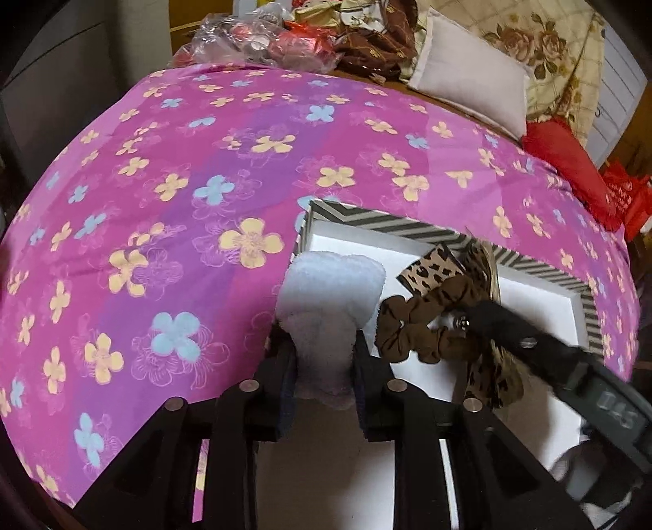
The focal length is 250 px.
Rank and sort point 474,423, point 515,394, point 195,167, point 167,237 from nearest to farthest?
point 474,423 → point 515,394 → point 167,237 → point 195,167

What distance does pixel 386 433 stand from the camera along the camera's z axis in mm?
63

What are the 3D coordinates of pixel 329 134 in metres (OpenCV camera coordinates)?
(0.004, -0.168, 0.271)

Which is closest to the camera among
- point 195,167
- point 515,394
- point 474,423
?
point 474,423

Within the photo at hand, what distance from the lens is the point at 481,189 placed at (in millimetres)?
245

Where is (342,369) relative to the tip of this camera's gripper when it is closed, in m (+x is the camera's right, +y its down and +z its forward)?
(0.007, 0.006, -0.030)

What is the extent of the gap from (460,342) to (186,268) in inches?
7.64

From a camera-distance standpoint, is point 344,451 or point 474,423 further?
point 344,451

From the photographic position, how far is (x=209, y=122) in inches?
10.41

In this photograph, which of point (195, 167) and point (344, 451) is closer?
point (344, 451)

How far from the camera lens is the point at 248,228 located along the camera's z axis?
0.173m

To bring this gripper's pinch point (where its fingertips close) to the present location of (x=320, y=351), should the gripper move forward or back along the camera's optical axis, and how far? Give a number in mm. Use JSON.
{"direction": "back", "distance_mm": 28}

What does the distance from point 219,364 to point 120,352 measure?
0.267 feet

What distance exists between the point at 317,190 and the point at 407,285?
115mm

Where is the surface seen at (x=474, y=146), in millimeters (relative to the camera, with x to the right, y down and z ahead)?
(240, -205, 315)

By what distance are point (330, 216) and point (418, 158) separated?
183 millimetres

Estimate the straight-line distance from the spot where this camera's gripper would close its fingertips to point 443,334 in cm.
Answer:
7.3

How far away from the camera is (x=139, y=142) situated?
0.239 meters

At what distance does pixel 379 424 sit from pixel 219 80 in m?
0.569

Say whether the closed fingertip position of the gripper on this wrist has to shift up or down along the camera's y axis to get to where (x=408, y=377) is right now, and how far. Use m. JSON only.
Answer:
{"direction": "down", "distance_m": 0.032}

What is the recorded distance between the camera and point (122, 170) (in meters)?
0.211

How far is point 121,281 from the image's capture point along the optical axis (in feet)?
0.497

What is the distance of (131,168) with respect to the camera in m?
0.213

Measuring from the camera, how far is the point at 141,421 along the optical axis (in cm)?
10.8

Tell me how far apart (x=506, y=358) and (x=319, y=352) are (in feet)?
0.400

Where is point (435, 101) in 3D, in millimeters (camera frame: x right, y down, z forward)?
(298, -468, 516)

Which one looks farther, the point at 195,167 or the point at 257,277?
the point at 195,167
